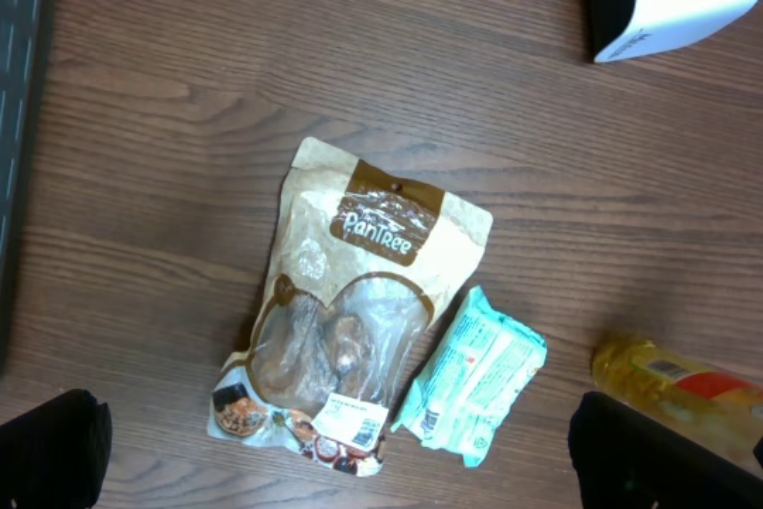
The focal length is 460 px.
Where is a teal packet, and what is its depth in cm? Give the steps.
Location: (483, 365)
Endpoints: (432, 447), (512, 318)
Span in the image = √((512 − 432)² + (447 − 318)²) = 152 px
Physical span ≈ 11.6 cm
Distance = focal length × physical span ÷ span in the image = 460 × 11.6 ÷ 152 = 35.1 cm
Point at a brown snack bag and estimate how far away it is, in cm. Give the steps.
Location: (380, 238)
Endpoints: (302, 454), (397, 179)
Span in the image = √((397 − 302)² + (454 − 179)²) = 291 px
Physical span ≈ 21.5 cm
Distance = focal length × physical span ÷ span in the image = 460 × 21.5 ÷ 291 = 34.0 cm
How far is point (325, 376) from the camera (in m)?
0.322
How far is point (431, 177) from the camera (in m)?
0.352
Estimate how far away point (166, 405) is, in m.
0.353
